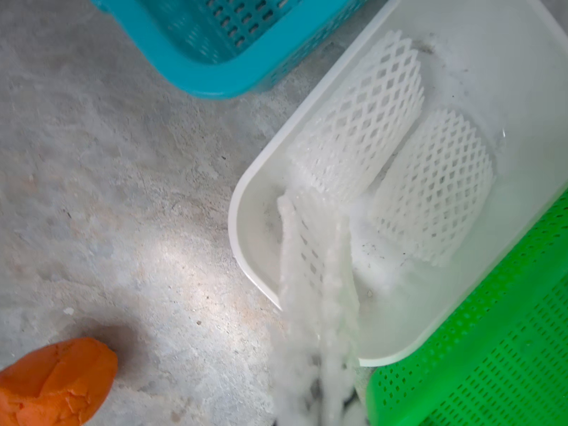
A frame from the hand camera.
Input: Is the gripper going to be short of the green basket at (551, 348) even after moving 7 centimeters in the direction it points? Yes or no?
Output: Yes
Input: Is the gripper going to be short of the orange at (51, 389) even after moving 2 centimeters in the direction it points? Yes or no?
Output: Yes
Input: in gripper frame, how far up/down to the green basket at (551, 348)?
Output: Down 12.2 centimeters
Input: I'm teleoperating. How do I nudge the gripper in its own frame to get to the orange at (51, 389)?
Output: Left 20.1 centimeters, down 9.5 centimeters and forward 4.5 centimeters
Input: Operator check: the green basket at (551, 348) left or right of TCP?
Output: Right
